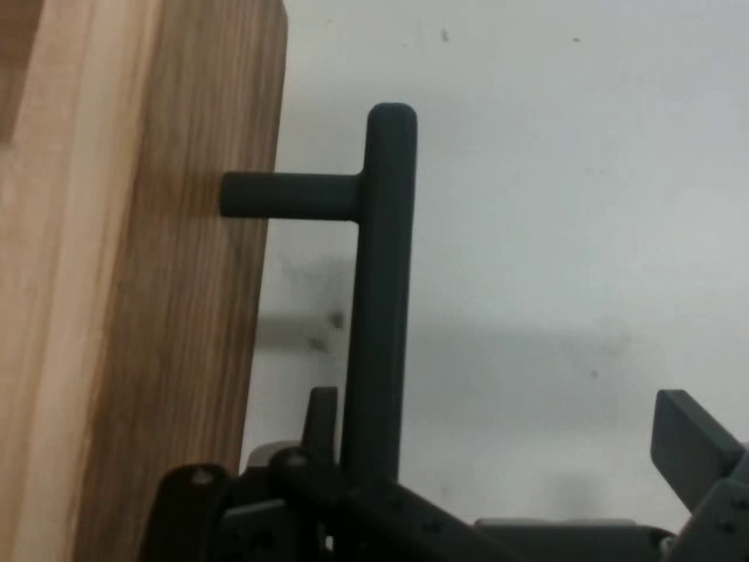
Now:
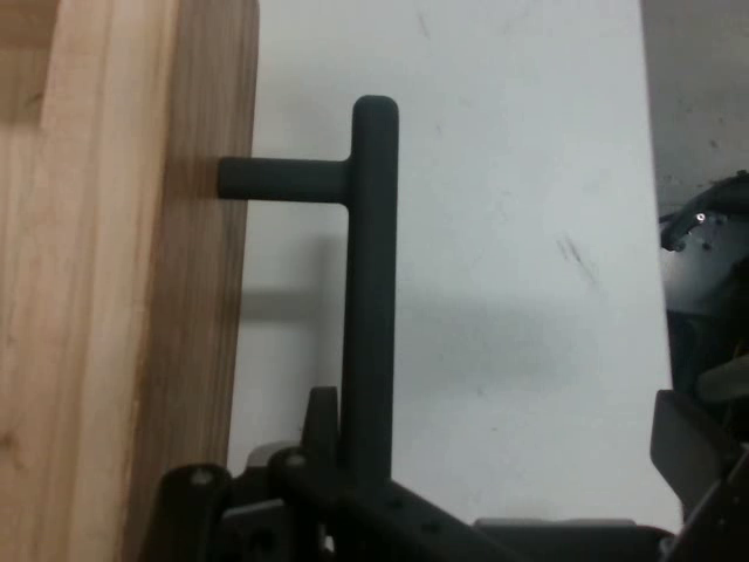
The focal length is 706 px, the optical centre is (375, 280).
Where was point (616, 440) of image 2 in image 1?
out of view
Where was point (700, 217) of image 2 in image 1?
out of view
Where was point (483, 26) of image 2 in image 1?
out of view
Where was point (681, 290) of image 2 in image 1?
out of view
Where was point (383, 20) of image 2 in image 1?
out of view
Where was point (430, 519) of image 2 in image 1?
on the gripper
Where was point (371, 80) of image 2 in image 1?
out of view
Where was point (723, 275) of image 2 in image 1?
out of view
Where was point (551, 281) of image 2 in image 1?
out of view
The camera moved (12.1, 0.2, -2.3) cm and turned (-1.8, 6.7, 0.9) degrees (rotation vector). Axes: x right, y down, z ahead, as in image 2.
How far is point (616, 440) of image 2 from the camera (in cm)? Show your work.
Same point in image 1: out of view, so can't triangulate
Depth ~ 27.2 cm
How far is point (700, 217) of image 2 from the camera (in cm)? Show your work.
Same point in image 1: out of view, so can't triangulate
Depth ~ 76.7 cm
